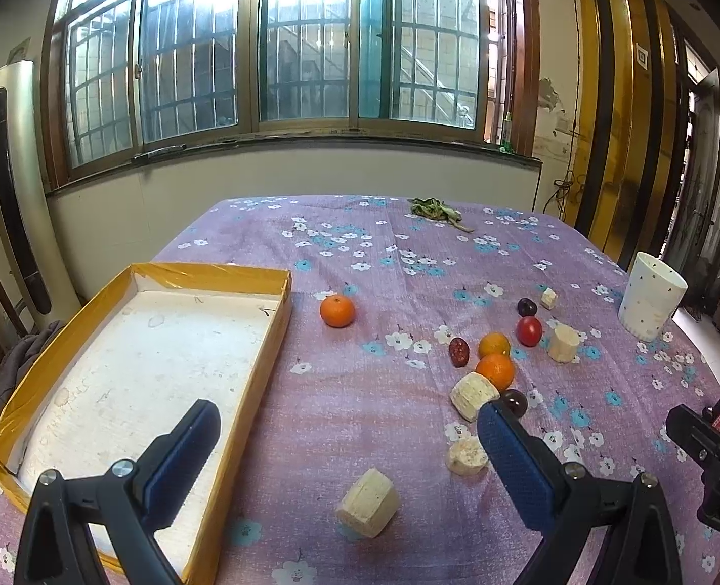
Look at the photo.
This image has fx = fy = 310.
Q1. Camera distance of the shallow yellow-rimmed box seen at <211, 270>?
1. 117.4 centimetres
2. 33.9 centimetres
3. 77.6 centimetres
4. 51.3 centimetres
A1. 2

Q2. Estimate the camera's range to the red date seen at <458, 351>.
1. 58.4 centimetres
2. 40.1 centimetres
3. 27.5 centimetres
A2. 3

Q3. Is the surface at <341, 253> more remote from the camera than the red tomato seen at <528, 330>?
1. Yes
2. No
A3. 1

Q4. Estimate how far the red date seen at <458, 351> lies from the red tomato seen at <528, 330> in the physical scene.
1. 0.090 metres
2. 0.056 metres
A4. 1

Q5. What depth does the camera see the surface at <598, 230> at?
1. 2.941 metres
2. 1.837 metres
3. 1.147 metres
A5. 3

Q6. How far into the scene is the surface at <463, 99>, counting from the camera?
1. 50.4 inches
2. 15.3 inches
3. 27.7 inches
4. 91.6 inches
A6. 1

